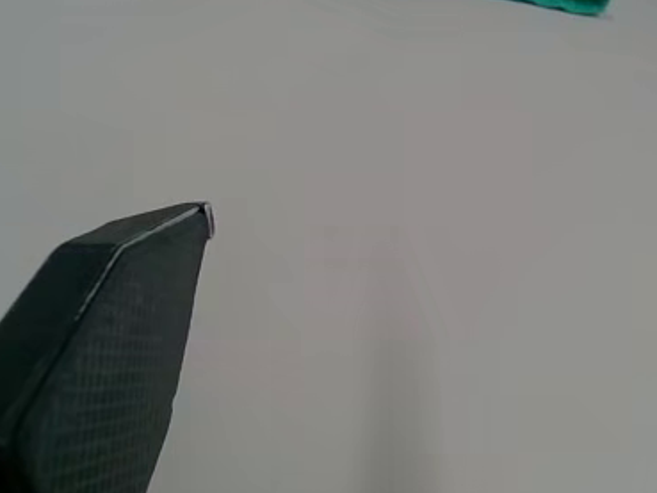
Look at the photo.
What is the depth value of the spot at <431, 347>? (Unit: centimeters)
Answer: 20.1
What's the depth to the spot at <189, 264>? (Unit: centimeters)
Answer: 9.8
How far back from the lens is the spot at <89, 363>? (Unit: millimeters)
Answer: 68
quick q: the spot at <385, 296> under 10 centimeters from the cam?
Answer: No
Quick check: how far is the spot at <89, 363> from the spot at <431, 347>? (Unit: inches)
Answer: 5.6
